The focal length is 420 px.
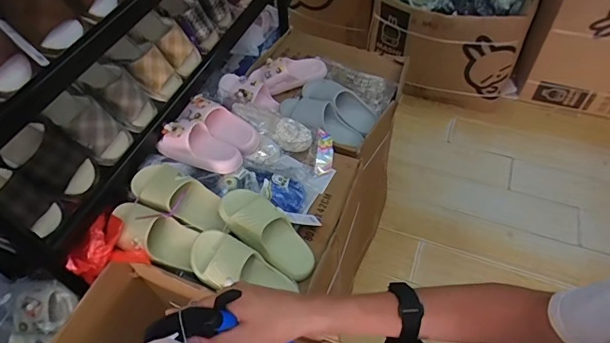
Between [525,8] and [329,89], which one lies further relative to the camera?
[525,8]

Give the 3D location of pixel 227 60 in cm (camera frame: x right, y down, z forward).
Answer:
(-25.8, -37.1, 138.7)

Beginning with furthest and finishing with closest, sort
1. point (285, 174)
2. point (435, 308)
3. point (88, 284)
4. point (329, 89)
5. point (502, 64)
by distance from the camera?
point (502, 64)
point (329, 89)
point (285, 174)
point (88, 284)
point (435, 308)

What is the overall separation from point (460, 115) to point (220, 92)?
1458 millimetres

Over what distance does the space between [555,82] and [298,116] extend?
4.766 ft

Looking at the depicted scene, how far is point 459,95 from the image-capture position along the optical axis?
2.126m

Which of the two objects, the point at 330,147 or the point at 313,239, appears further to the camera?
the point at 330,147

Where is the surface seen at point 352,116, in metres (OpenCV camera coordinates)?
(0.137, -0.156, 1.191)

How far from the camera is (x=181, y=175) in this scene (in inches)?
34.40

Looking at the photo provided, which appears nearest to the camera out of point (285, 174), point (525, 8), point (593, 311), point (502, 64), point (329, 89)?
point (593, 311)

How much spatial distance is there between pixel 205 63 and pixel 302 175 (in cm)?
40.8

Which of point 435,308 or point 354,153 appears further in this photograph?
point 354,153

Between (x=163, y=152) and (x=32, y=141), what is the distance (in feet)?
0.864

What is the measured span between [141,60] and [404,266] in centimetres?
124.9

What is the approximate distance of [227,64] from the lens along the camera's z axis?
139.7 cm

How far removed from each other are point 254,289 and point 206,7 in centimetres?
92.2

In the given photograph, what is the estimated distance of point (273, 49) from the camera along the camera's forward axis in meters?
1.377

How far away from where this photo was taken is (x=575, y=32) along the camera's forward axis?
170.6 cm

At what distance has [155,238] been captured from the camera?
83.2 cm

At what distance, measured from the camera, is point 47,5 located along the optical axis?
67.0 centimetres

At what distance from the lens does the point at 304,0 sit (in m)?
2.319

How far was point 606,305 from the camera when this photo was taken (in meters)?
0.355

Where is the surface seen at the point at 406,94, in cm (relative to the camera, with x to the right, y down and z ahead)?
(54.5, -41.6, 223.2)
